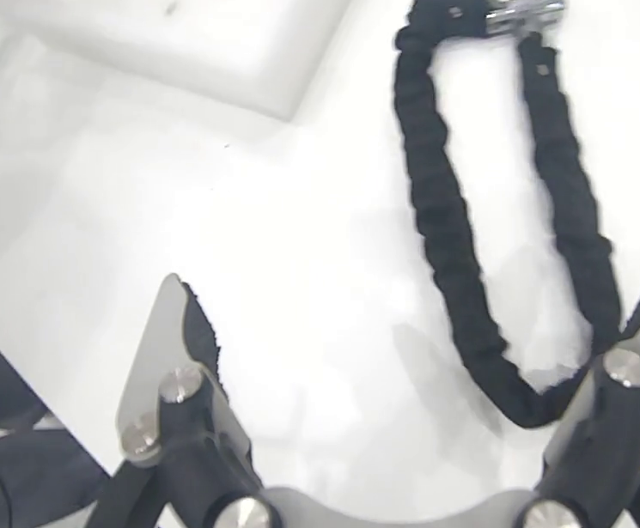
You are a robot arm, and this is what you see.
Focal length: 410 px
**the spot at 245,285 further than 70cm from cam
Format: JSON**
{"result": false}

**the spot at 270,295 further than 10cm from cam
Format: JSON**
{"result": true}

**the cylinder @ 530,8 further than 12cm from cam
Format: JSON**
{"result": true}

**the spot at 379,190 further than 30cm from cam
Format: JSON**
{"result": false}

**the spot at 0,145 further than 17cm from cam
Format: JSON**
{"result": true}

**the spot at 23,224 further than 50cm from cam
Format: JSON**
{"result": false}

